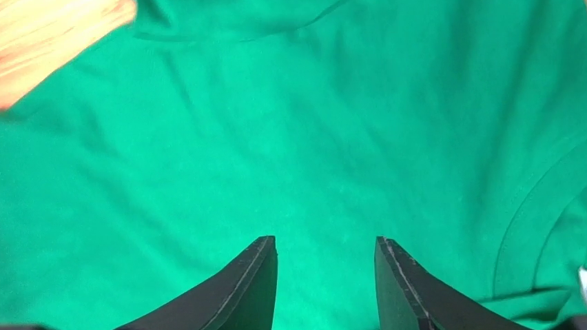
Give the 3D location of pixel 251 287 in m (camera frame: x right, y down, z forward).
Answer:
(-0.009, 0.028, 0.101)

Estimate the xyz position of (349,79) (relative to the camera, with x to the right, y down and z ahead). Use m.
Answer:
(0.030, -0.044, 0.235)

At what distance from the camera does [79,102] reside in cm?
32.2

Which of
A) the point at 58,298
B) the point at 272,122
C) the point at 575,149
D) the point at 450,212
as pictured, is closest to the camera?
the point at 575,149

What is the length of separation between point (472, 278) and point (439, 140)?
0.08 meters

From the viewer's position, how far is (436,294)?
0.290ft

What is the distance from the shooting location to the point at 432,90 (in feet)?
0.71

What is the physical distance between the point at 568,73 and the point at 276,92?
0.15 metres

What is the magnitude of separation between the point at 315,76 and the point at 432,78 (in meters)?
0.06

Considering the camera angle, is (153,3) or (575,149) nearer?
(575,149)

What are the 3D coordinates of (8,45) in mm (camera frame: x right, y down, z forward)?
(-205, -86, 342)

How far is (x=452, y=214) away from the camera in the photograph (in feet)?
0.75

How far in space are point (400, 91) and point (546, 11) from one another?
73mm

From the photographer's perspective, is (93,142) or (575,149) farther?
(93,142)

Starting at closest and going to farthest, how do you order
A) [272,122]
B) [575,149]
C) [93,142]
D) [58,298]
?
1. [575,149]
2. [272,122]
3. [93,142]
4. [58,298]

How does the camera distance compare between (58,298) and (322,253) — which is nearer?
(322,253)

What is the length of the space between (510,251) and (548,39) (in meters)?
0.10

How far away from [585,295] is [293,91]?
186 mm

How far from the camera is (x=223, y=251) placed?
30.2 centimetres

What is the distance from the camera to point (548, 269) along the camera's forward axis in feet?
0.70

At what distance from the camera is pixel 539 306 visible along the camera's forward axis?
0.713 ft

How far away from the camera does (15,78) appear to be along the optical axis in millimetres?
347

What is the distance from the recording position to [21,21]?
1.084 feet
